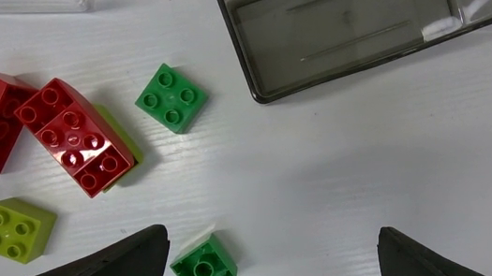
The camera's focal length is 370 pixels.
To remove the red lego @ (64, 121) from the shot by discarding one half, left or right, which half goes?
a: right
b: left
b: left
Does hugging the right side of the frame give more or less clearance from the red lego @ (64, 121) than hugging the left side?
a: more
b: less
a: more
